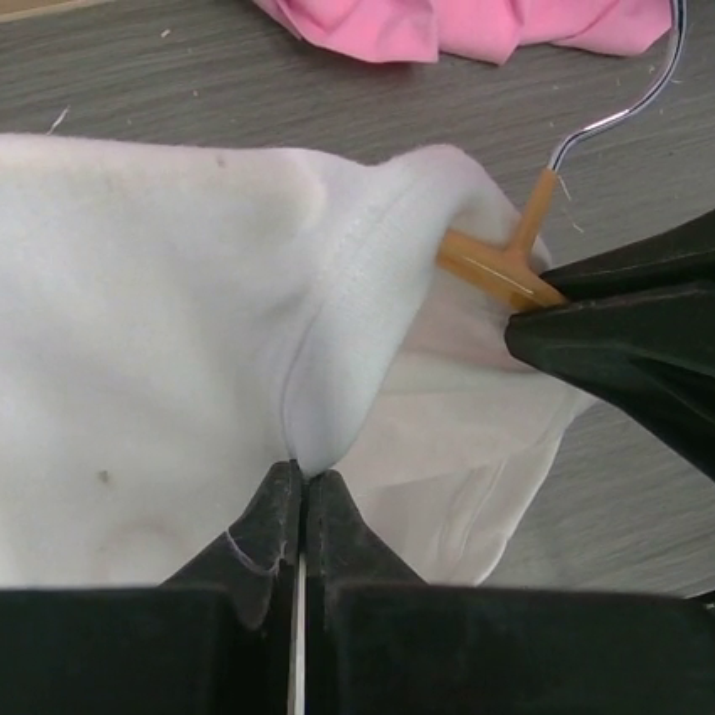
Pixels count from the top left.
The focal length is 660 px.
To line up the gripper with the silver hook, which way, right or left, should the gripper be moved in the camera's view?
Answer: right
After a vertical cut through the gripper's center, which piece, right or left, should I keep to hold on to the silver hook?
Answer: right
